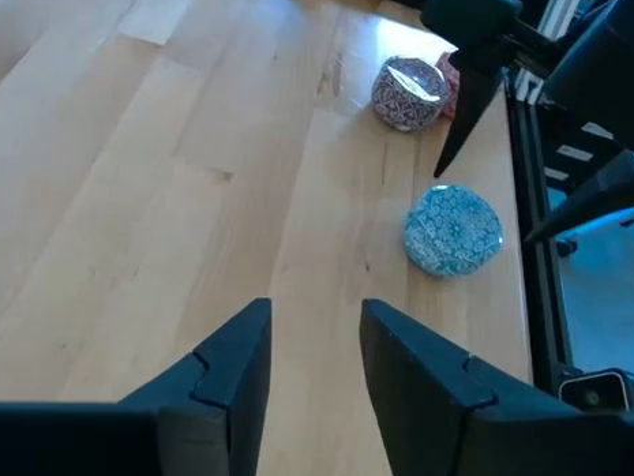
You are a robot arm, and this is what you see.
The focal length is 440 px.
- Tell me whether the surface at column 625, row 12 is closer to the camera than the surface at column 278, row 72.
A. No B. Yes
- B. Yes
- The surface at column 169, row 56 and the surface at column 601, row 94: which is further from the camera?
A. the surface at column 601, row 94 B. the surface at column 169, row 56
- B. the surface at column 169, row 56
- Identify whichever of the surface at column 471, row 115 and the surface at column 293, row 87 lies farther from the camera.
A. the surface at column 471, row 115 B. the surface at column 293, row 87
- B. the surface at column 293, row 87
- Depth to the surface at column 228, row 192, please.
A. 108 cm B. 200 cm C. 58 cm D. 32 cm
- D. 32 cm
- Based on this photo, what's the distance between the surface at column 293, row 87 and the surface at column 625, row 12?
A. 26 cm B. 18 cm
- A. 26 cm
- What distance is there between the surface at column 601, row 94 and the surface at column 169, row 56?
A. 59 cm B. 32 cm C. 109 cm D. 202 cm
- B. 32 cm
